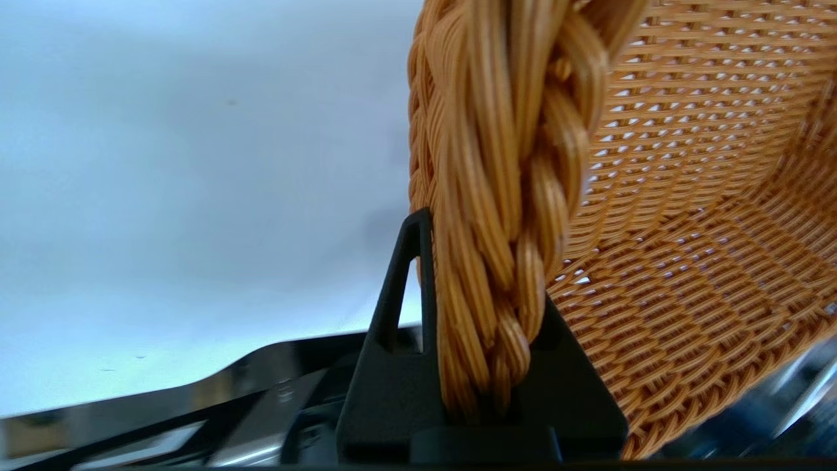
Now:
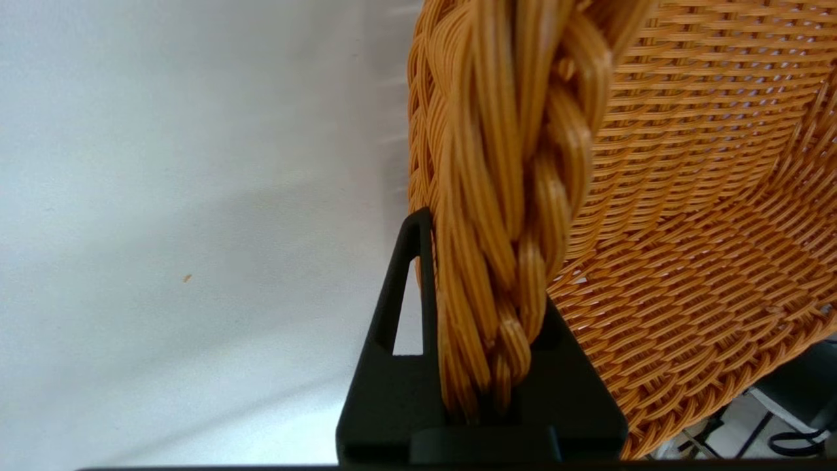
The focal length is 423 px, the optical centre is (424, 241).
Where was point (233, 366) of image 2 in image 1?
[225, 196]
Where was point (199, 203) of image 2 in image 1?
[264, 53]
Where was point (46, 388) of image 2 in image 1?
[94, 145]
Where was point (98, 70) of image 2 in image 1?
out of view
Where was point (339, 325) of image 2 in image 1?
[308, 198]
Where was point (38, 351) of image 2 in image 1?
[109, 109]
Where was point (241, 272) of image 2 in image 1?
[265, 117]
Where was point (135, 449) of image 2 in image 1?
[117, 241]
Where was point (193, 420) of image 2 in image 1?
[173, 236]
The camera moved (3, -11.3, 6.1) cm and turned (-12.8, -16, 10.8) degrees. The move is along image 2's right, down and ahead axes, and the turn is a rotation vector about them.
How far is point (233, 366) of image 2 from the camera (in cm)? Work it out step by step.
Match in image 1: (225, 196)
Lens distortion: small
Corrected for the turn = (225, 196) rotated by (12.8, 16, -10.8) degrees = (337, 131)
Disparity in y = 131 - 366 = -235 px
Pixels from centre = 131 - 241 = -110 px
Depth = (focal length * move down - pixels from centre * move ahead) / disparity = (423 * (-11.3) - (-110) * 6.1) / (-235) = (-4779.9 - (-671)) / (-235) = -4108.9 / (-235) = 17.5 cm
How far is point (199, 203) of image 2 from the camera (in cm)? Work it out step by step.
Match in image 1: (264, 53)
Lens distortion: small
Corrected for the turn = (264, 53) rotated by (12.8, 16, -10.8) degrees = (336, -28)
Disparity in y = -28 - 203 = -231 px
Pixels from centre = -28 - 241 = -269 px
Depth = (focal length * move down - pixels from centre * move ahead) / disparity = (423 * (-11.3) - (-269) * 6.1) / (-231) = (-4779.9 - (-1640.9)) / (-231) = -3139 / (-231) = 13.6 cm
